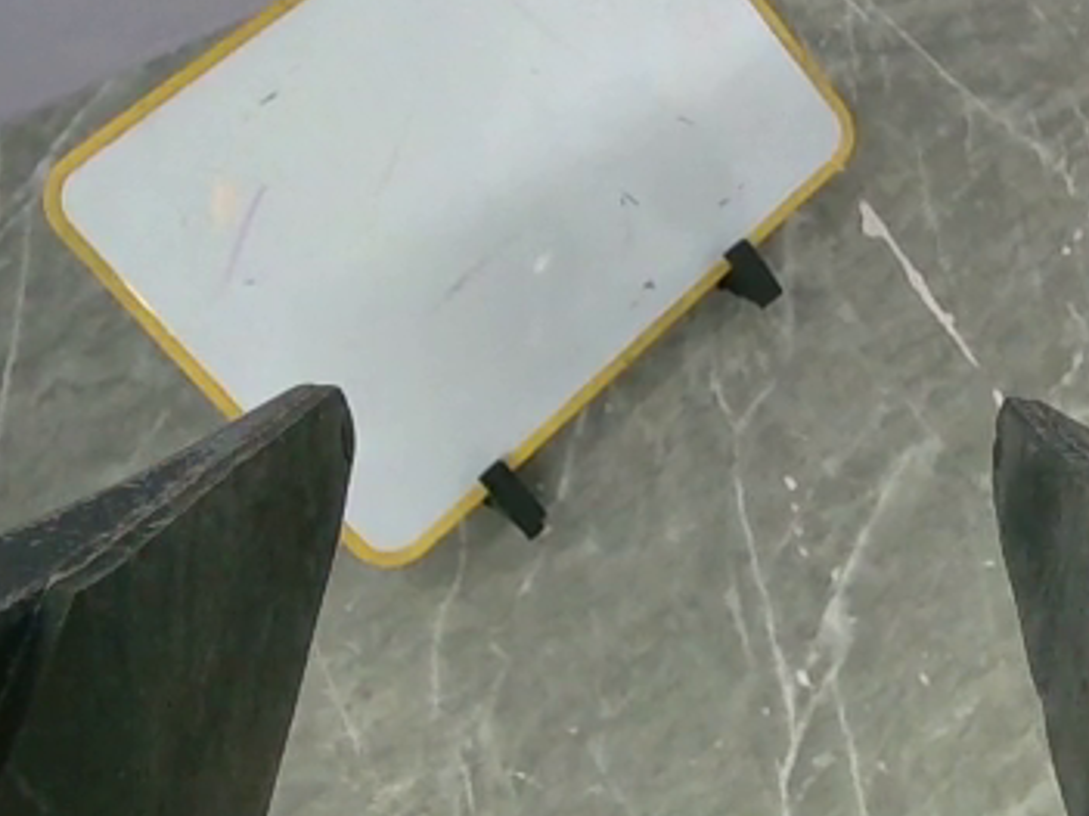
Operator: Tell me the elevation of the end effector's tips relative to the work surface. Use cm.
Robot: ~37.7 centimeters
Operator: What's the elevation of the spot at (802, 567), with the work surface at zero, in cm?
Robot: ~0.0 centimeters
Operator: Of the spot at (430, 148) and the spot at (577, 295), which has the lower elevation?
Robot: the spot at (577, 295)
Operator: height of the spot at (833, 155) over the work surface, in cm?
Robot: ~2.6 centimeters
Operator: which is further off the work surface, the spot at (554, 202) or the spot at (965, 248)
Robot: the spot at (554, 202)
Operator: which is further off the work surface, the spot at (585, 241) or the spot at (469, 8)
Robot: the spot at (469, 8)
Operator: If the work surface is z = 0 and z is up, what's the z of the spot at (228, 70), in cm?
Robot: ~13.8 centimeters
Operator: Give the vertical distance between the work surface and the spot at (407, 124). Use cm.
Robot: ~10.4 centimeters
